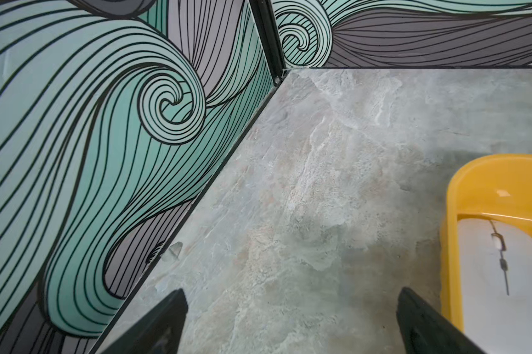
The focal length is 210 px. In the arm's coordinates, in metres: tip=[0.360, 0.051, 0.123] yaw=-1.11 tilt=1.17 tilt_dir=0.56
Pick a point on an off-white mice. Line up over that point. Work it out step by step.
Off-white mice: at (511, 308)
Where the gripper would land: (321, 326)
Error right in the image ≈ 0.144 m
Error up in the image ≈ 0.008 m
Image right, in the arm's axes = (cos(yaw), sin(yaw)) = (cos(-1.11), sin(-1.11)) = (0.445, -0.896)
Image up, in the arm's axes = (-sin(yaw), cos(yaw)) = (0.896, 0.445)
Move = error right × image right + error up × image up = 0.144 × (0.445, -0.896) + 0.008 × (0.896, 0.445) = (0.071, -0.125) m
Target = tip + move = (0.360, 0.051) + (0.071, -0.125) = (0.431, -0.074) m
Length of the move = √(0.071² + (-0.125)²) = 0.144 m
Lined up before moving (within 0.02 m)? 0.144 ≥ 0.02, so no
